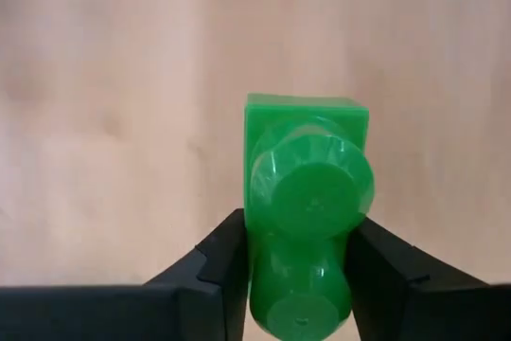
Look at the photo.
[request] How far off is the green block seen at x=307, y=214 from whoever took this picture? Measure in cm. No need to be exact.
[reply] around 7 cm
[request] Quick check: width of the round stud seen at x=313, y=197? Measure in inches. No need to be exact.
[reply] around 1 in
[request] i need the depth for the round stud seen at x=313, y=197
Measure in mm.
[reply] around 72 mm
